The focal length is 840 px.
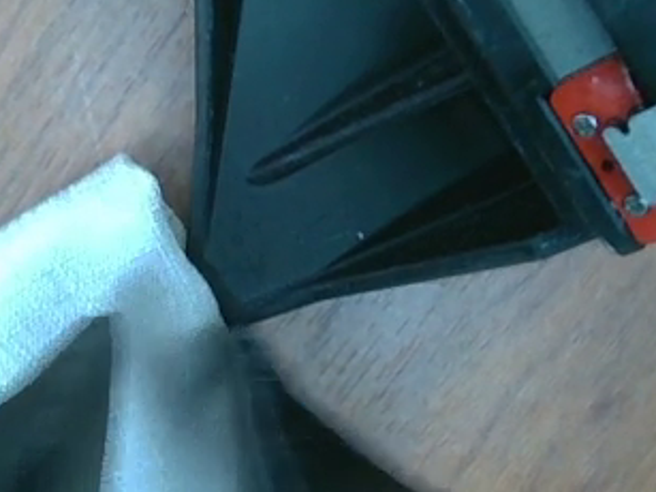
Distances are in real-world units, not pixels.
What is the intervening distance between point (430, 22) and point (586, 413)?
103 millimetres

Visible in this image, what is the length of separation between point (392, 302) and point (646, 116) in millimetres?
94

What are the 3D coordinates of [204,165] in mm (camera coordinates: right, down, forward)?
(-20, -13, 134)

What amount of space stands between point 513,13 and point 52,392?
0.232 ft

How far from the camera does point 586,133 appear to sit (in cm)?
8.5

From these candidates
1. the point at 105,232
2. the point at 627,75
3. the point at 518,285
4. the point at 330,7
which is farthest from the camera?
the point at 518,285

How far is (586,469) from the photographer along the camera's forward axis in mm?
181

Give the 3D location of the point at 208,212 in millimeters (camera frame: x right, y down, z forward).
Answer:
(-20, -6, 140)

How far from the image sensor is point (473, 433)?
0.577 feet

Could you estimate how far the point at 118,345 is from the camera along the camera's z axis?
155 millimetres

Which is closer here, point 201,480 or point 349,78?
point 349,78

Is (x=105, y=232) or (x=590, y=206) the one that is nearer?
(x=590, y=206)

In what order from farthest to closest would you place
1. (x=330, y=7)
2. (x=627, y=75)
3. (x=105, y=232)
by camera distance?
(x=105, y=232) → (x=330, y=7) → (x=627, y=75)

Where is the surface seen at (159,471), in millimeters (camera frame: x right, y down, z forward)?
(-32, 43, 158)

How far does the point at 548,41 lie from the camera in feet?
0.27

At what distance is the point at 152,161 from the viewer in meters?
0.16

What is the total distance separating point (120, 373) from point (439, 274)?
68 millimetres

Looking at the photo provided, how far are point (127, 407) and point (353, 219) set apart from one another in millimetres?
61

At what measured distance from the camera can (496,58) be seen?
8.5 cm

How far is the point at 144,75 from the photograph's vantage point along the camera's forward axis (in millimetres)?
157

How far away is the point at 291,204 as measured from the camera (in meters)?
0.13

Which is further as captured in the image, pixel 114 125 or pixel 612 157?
pixel 114 125

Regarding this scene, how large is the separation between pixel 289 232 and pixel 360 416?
5.3cm
